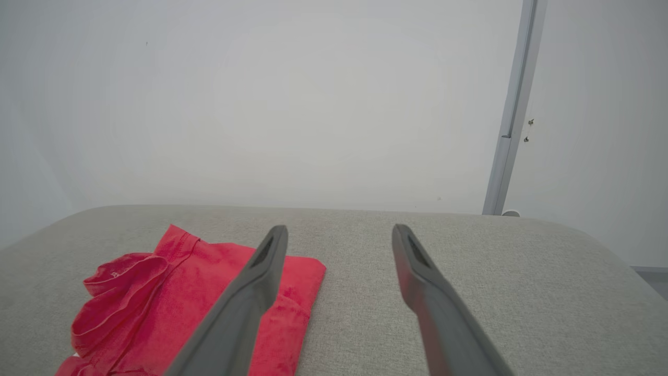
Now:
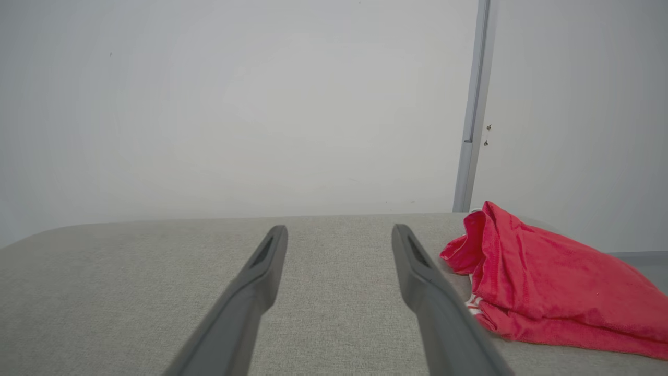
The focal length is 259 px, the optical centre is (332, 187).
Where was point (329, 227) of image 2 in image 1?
[346, 224]
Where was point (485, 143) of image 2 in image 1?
[525, 139]
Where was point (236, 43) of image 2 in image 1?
[262, 31]
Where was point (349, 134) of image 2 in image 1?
[374, 126]
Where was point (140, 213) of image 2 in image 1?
[174, 196]
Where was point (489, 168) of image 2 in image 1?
[528, 167]
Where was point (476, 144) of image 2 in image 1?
[515, 140]
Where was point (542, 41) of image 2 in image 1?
[600, 26]
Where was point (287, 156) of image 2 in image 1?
[311, 146]
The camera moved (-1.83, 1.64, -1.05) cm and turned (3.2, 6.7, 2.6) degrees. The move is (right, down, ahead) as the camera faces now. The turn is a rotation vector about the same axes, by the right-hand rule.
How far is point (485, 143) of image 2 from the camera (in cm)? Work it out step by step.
Same point in image 1: (525, 139)
Lens distortion: small
Corrected for the turn = (525, 139) rotated by (-3.2, -6.7, -2.6) degrees = (478, 149)
Disparity in x = 478 - 485 = -7 px, too small to triangulate
Depth ≈ 62.0 cm
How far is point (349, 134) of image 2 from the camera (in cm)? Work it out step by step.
Same point in image 1: (374, 126)
Lens distortion: small
Corrected for the turn = (374, 126) rotated by (-3.2, -6.7, -2.6) degrees = (341, 141)
Disparity in x = 341 - 349 = -8 px, too small to triangulate
Depth ≈ 59.7 cm
